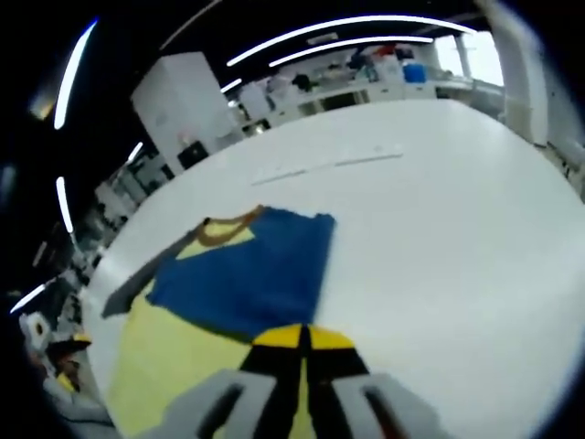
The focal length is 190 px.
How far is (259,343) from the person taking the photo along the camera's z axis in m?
0.085

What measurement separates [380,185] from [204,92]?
10.569ft

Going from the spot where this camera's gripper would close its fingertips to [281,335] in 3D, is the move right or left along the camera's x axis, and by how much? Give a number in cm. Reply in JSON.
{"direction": "left", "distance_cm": 2.2}

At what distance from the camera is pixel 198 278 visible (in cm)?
22.4

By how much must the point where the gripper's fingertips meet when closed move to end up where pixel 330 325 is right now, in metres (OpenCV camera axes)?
(0.011, 0.012, 0.007)

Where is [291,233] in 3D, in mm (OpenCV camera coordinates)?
(-11, -4, 218)

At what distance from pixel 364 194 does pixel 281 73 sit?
20.751 feet

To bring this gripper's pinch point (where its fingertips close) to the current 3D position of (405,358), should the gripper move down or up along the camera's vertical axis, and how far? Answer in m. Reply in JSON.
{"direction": "down", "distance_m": 0.025}

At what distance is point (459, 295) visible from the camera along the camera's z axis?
104 mm

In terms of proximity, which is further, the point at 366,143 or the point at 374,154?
the point at 366,143

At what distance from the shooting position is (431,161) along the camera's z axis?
8.91 inches

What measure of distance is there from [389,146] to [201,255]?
1.208 feet

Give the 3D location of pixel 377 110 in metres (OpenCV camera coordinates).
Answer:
(0.266, -0.441, 0.521)

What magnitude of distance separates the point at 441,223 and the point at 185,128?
2.961 metres

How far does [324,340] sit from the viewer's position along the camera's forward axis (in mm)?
89

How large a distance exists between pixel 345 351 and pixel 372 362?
47mm

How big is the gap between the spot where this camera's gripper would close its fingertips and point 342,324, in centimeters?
2.2

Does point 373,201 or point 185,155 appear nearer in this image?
point 373,201

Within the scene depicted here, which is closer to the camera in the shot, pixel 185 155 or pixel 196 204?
pixel 196 204

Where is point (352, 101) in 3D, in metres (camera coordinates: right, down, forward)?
(0.819, -2.166, 2.439)

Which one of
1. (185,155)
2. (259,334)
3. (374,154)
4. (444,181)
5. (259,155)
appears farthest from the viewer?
(185,155)

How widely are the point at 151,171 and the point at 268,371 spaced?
231.53 inches

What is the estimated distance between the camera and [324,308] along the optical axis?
14.6 cm

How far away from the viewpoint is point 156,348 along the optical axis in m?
0.163

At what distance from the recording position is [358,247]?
0.176 metres

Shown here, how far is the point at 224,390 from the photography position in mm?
46

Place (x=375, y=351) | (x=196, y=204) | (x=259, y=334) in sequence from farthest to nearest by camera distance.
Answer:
(x=196, y=204)
(x=259, y=334)
(x=375, y=351)
